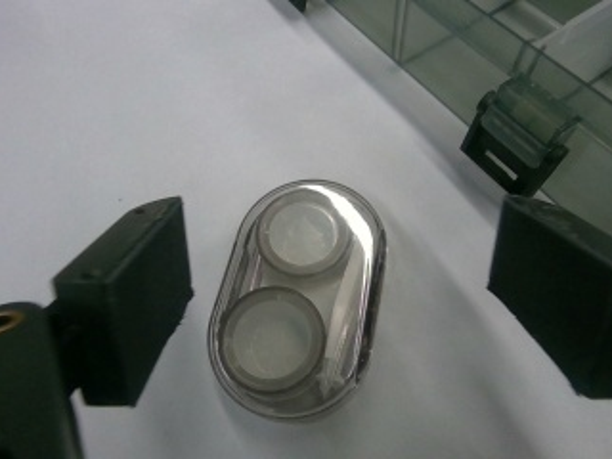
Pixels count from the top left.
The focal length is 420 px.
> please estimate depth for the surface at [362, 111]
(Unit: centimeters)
Approximately 15.1 cm.
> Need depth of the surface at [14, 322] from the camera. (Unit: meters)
Approximately 0.063 m.
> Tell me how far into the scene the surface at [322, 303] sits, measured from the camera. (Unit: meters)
Approximately 0.105 m.
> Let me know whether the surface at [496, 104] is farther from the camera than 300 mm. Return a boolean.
False
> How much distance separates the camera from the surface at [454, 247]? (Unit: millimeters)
Approximately 125 mm.
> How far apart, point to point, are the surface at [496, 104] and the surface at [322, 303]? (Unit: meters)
Approximately 0.071 m.
